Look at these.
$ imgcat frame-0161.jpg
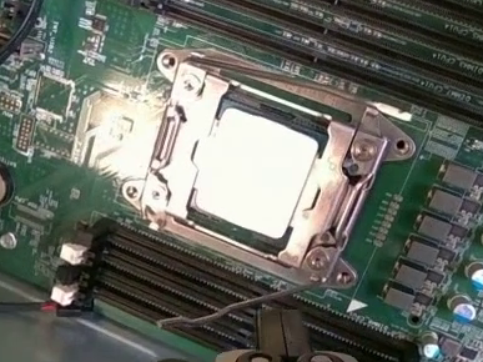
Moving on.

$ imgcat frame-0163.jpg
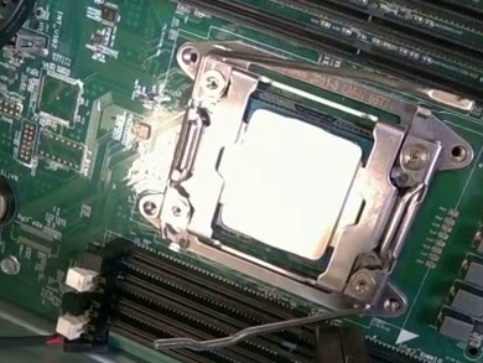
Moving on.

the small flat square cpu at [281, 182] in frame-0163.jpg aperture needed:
1.7 inches
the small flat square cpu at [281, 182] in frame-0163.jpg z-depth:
6.3 inches
